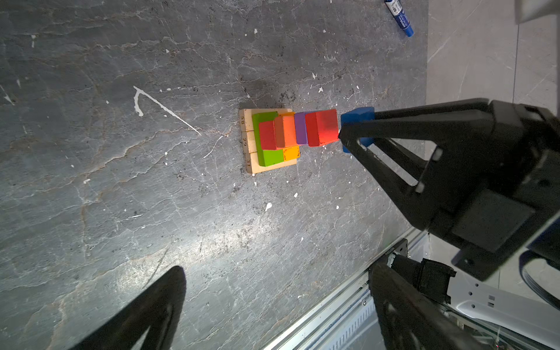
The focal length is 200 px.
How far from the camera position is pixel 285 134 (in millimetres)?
195

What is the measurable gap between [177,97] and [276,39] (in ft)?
0.509

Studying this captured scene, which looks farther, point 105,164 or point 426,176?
point 105,164

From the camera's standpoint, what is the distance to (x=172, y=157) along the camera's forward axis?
0.664ft

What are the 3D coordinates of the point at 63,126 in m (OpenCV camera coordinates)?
(-0.172, -0.029, 0.155)

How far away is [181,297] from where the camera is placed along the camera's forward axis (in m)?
0.095

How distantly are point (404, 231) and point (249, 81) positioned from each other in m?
0.590

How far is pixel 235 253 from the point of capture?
0.252 m

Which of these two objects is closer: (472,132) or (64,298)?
(472,132)

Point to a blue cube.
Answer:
[356, 117]

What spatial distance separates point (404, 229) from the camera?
57.4cm

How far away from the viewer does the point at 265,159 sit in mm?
236

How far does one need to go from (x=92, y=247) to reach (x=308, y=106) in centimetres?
29.7

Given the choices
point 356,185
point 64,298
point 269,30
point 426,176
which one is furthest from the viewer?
point 356,185

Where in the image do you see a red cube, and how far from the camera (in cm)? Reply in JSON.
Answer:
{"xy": [323, 127], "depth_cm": 18.2}

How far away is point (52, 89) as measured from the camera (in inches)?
5.94

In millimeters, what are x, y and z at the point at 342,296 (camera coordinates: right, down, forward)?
(129, 252, 402)

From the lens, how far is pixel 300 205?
0.316m

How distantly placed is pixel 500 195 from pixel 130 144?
0.252 m
